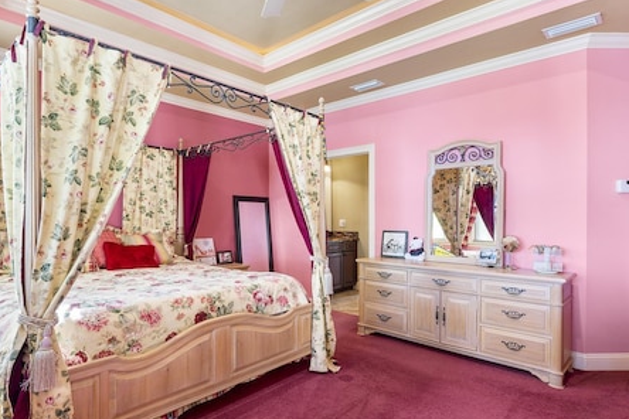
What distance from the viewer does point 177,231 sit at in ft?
14.8

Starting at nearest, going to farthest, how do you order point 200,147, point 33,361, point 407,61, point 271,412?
point 33,361
point 271,412
point 407,61
point 200,147

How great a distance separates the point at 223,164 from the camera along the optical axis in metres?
5.20

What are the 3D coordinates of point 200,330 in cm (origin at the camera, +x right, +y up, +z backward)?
(-76, -81, -238)

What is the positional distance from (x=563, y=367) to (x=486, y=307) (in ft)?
2.26

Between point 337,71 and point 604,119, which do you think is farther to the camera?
point 337,71

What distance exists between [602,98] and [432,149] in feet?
4.82

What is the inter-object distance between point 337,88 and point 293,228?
2.09 metres

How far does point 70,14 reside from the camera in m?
3.18

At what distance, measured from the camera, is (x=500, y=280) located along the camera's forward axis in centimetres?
331

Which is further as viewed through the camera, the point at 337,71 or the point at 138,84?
the point at 337,71

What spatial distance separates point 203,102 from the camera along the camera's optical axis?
5.02m

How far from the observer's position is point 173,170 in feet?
14.9

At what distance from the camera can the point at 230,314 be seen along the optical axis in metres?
2.61

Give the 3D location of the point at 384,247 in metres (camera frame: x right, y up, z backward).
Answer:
(0.84, -0.47, -4.58)

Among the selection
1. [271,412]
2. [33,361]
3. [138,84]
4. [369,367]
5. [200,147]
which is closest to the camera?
[33,361]

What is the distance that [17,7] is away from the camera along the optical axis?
296 cm

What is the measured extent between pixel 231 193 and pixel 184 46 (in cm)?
207

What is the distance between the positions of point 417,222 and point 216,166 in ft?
9.04

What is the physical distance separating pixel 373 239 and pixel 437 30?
93.2 inches

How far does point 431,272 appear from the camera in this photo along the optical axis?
3.71 meters

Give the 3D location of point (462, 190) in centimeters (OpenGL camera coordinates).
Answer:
(155, 19, -407)

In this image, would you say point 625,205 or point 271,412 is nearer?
point 271,412
